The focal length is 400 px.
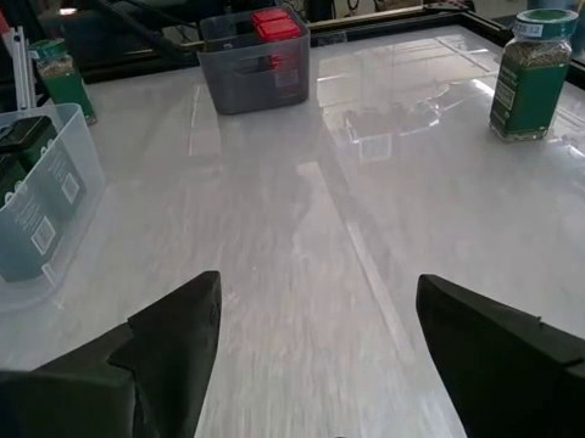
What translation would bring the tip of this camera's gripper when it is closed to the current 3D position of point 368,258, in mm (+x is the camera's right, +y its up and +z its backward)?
(48, -10, -184)

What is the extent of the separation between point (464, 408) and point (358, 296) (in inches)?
7.19

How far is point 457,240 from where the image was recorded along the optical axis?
0.982 ft

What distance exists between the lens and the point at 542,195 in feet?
1.085

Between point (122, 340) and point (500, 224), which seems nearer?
point (122, 340)

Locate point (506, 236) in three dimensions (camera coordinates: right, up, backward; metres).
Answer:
(0.158, -0.013, -0.296)

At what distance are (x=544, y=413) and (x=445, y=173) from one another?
1.087ft

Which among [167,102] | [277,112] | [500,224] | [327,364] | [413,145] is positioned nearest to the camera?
[327,364]

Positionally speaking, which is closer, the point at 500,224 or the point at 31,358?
the point at 31,358

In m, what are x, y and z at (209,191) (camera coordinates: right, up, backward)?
(-0.082, 0.027, -0.386)

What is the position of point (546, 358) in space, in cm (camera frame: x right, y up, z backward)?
(4.0, -2.2, -6.3)

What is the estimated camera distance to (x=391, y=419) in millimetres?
201

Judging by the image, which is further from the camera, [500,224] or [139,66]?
[139,66]

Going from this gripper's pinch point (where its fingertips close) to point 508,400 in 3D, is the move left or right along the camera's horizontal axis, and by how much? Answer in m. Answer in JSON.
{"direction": "right", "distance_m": 0.030}

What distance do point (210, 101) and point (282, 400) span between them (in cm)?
46.5

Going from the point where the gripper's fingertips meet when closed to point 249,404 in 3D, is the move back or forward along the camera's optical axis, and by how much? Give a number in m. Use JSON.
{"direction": "forward", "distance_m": 0.105}

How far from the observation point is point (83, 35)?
782mm

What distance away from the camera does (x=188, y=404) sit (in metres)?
0.080

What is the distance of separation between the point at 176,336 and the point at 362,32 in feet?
2.581

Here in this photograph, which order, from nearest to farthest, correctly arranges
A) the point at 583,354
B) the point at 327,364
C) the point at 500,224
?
the point at 583,354
the point at 327,364
the point at 500,224

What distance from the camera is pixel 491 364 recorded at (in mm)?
75

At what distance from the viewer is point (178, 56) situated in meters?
0.716

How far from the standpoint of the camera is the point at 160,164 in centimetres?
44.0

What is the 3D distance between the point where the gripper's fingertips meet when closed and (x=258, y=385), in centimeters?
13.9

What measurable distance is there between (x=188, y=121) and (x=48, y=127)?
0.204 meters

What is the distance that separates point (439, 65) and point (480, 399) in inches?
23.92

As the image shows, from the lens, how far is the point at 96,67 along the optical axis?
73.2cm
